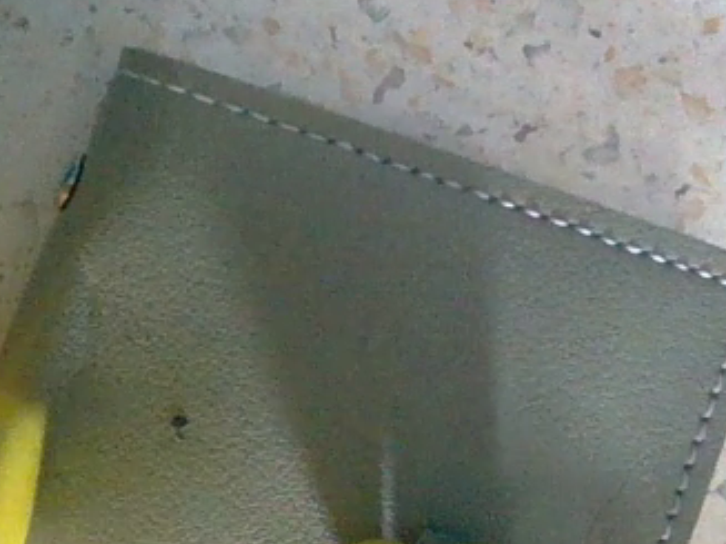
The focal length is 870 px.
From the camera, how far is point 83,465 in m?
0.101

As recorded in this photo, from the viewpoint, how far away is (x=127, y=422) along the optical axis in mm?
100

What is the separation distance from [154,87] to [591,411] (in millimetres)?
62

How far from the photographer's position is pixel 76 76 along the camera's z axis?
10.3cm

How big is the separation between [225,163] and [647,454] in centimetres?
5.9

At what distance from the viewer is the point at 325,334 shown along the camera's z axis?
0.099 metres

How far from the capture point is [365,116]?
0.104 m

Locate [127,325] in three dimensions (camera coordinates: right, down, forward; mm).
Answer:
(-27, 6, 100)

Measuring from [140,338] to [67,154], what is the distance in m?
0.024

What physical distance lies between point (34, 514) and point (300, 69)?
0.060m

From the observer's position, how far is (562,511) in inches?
3.93

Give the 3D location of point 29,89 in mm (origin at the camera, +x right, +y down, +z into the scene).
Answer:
(-39, -21, 103)

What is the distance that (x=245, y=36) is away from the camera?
0.339 ft

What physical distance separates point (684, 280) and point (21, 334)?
0.078 m

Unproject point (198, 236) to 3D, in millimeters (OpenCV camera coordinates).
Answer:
(-18, -4, 99)

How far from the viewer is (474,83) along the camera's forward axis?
104 mm

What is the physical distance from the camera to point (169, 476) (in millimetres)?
101

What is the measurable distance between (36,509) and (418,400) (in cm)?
4.6
